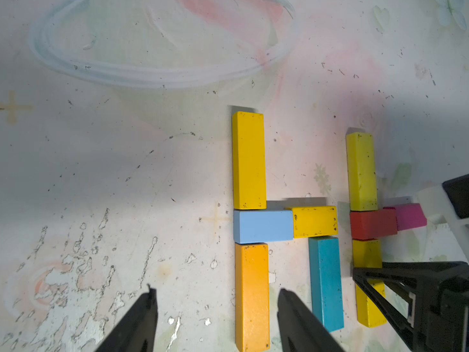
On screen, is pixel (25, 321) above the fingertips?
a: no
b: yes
a

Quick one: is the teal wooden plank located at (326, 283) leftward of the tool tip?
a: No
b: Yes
a

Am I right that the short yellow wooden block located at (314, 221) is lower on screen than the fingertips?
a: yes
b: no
b

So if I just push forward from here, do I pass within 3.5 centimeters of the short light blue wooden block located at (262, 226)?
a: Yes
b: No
b

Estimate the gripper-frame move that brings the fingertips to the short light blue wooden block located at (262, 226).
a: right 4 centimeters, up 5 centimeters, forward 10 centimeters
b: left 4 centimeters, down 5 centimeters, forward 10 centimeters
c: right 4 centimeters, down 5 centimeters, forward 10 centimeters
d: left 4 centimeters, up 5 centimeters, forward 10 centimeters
c

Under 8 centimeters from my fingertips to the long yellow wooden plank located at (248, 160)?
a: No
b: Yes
a

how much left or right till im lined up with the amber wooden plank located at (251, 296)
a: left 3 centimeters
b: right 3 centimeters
b

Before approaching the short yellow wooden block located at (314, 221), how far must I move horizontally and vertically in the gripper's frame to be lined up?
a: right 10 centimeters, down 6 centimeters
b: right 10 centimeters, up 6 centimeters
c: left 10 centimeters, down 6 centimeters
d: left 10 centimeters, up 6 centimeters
a

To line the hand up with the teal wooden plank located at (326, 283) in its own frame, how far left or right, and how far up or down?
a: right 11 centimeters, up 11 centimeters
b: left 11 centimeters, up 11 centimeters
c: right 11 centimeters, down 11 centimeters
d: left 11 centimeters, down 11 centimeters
c

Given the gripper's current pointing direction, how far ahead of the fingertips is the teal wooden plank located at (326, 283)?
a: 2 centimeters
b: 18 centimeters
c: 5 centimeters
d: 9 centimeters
d

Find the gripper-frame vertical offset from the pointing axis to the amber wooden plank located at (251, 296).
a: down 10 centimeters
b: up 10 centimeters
a

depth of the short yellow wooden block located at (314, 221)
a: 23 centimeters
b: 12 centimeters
a

